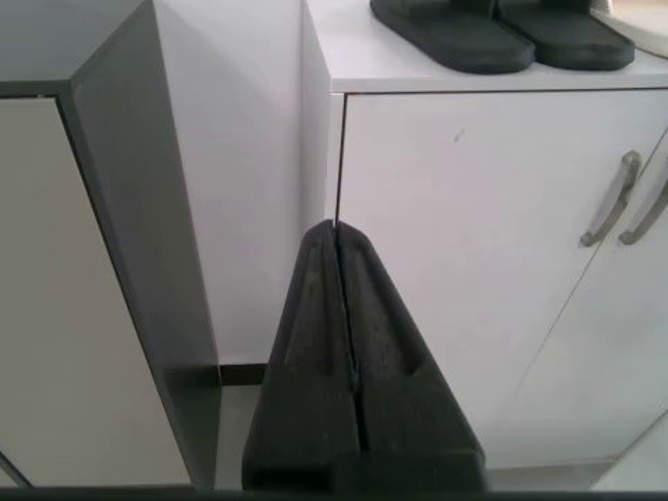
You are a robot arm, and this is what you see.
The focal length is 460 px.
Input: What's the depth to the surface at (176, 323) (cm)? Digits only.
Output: 47.7
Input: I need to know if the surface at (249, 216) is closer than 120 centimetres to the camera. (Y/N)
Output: Y
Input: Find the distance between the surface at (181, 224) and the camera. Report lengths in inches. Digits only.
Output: 20.0
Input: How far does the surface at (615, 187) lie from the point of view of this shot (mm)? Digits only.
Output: 312
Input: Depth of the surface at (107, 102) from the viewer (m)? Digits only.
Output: 0.292
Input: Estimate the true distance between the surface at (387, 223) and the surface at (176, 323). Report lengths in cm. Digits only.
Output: 28.2
